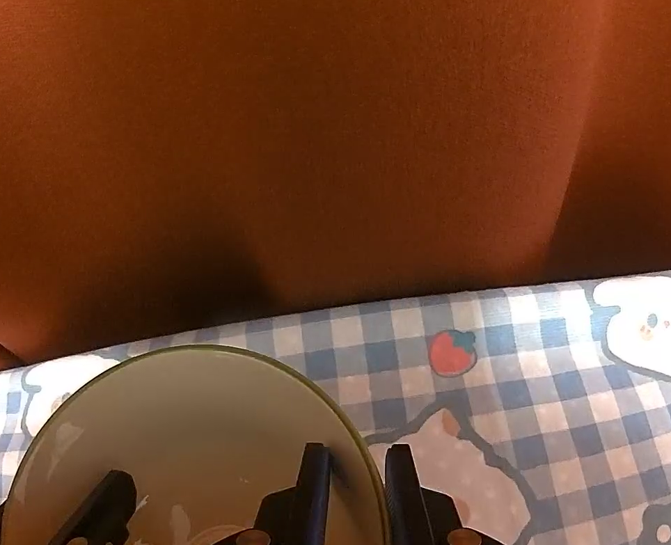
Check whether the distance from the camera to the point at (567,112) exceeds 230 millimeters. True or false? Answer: False.
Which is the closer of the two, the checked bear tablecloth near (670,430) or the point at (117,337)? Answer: The checked bear tablecloth near (670,430).
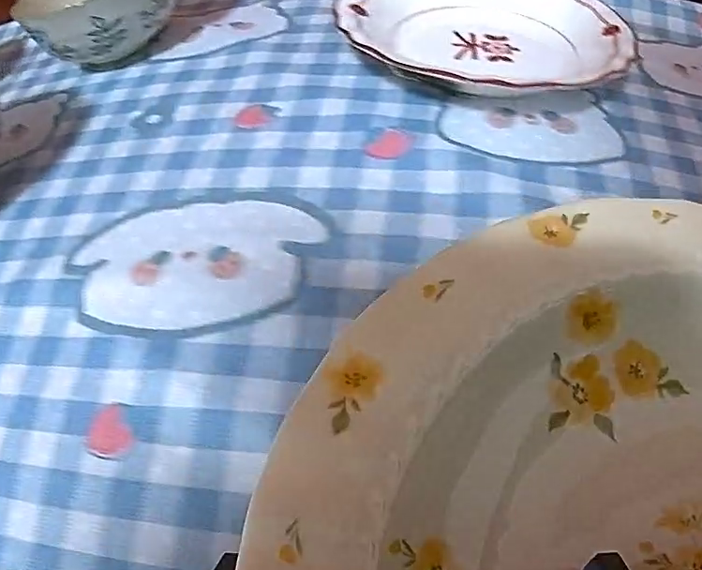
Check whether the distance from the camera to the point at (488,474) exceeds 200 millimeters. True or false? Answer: False.
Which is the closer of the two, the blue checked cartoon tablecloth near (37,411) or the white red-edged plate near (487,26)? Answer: The blue checked cartoon tablecloth.
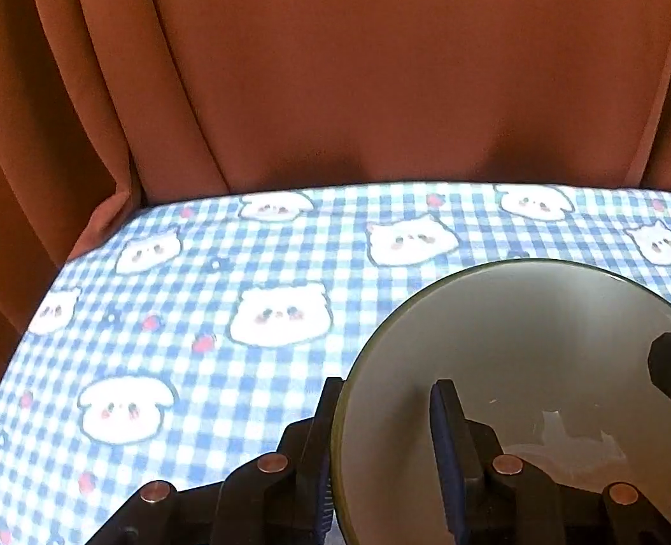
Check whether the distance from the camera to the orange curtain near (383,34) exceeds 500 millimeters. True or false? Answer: False.
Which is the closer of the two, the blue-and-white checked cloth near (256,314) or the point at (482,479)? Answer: The point at (482,479).
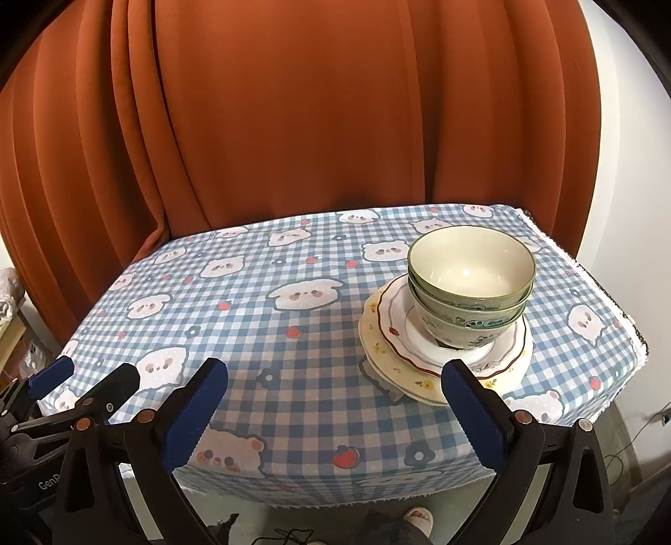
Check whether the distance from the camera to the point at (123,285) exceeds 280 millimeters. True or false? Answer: True.
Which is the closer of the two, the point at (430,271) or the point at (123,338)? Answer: The point at (430,271).
